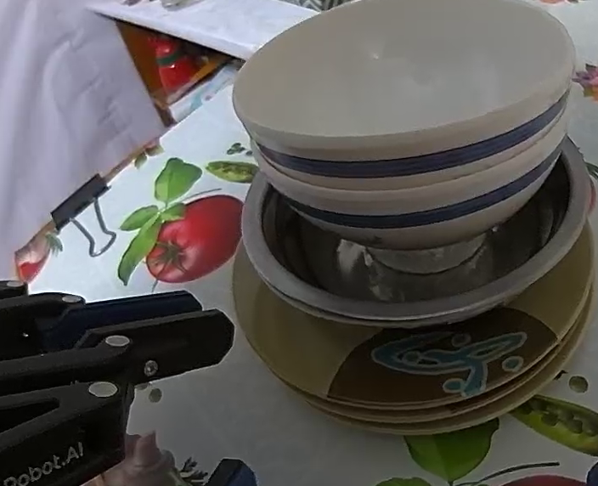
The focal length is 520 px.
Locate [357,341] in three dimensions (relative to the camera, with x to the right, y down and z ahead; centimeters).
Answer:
(2.1, 3.5, 18.5)

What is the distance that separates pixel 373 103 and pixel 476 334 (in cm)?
9.1

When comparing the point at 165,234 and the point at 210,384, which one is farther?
the point at 165,234

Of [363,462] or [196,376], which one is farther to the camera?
[196,376]

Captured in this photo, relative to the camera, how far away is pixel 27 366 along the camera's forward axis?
0.113 m

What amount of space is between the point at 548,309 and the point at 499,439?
0.052 m

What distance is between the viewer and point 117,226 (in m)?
0.338

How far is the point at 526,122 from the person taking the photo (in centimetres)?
12.4

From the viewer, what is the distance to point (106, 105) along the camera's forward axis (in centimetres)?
109.1

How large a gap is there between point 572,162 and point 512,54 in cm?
4.7

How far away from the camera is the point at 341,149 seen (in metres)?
0.130

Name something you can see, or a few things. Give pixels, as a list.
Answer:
- steel bowl (335, 276)

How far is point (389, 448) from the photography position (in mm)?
182

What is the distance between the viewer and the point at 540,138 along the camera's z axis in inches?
5.19

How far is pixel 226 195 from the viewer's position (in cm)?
31.9

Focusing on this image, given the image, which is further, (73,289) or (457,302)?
(73,289)

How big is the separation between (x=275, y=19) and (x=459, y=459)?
18.13 inches

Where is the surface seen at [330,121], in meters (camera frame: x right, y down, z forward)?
(0.010, -0.042, 0.177)
